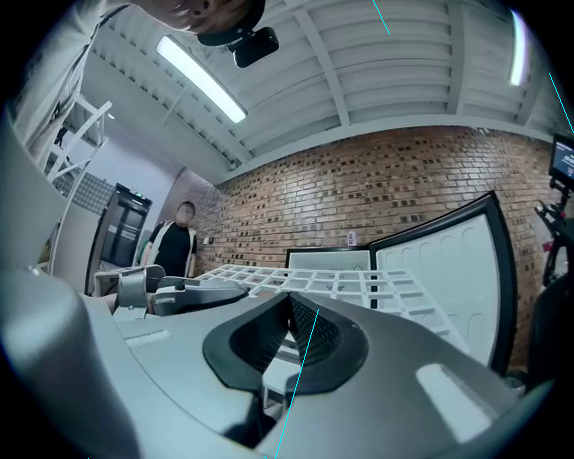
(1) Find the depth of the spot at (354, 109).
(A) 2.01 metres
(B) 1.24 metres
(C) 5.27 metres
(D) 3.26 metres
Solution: (B) 1.24 metres
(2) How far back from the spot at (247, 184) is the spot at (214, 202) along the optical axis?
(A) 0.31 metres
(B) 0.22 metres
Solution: (A) 0.31 metres
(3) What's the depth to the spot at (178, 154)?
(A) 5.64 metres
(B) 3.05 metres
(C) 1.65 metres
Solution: (C) 1.65 metres
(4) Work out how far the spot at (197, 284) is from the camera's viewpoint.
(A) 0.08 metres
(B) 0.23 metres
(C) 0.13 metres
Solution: (C) 0.13 metres
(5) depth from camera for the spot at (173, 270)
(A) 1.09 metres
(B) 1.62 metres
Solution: (A) 1.09 metres
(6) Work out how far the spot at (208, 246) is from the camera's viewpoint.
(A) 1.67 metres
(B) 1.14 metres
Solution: (A) 1.67 metres
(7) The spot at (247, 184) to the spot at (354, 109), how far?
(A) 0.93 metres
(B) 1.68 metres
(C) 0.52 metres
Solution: (B) 1.68 metres
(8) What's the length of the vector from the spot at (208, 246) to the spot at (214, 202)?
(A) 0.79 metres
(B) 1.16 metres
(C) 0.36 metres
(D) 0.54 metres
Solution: (A) 0.79 metres
